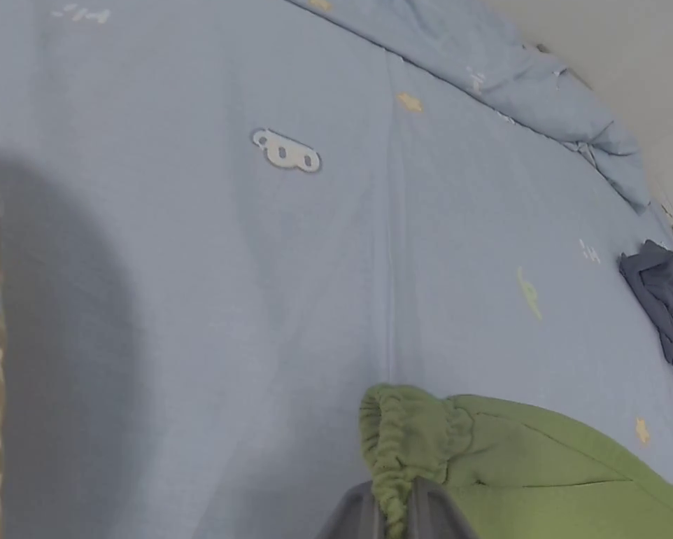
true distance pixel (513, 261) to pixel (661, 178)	111 centimetres
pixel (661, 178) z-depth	90 centimetres
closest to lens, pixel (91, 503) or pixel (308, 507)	pixel (91, 503)
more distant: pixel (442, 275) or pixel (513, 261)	pixel (513, 261)
